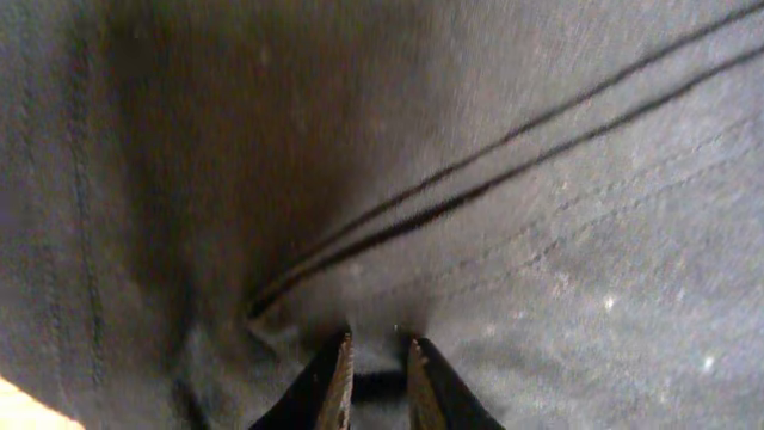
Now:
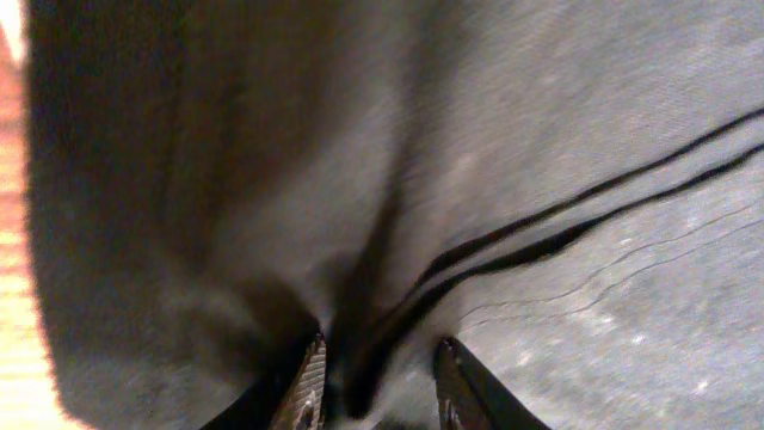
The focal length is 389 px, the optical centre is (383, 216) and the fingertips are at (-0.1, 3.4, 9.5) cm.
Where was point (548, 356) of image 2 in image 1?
[515, 328]
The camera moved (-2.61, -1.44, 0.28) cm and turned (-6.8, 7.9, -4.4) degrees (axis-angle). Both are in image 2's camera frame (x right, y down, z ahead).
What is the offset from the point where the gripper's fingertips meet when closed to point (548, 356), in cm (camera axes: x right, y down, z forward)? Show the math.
Match in image 1: (515, 328)
Lens distortion: small
With the camera's turn undone = (515, 328) rotated by (6.8, -7.9, 4.4) degrees = (448, 284)
Disparity in x = 448 − 548 = -100 px
Pixels from centre = 448 − 383 = 65 px
Depth = (focal length × move right − pixels from centre × move ahead) ÷ disparity = (389 × (-2.61) − 65 × 0.28) ÷ (-100) = (-1015.29 − 18.2) ÷ (-100) = -1033.49 ÷ (-100) = 10.3 cm
Right of the camera = (x − centre x) × depth ÷ focal length = (548 − 383) × 10.3 ÷ 389 = 4.4 cm
Down from the camera = (y − centre y) × depth ÷ focal length = (356 − 216) × 10.3 ÷ 389 = 3.7 cm
Offset = (right, down, depth) − fingertips = (4.4, 3.7, 10.3) − (-0.1, 3.4, 9.5) = (4.5, 0.3, 0.8) cm
Between the fingers? maybe
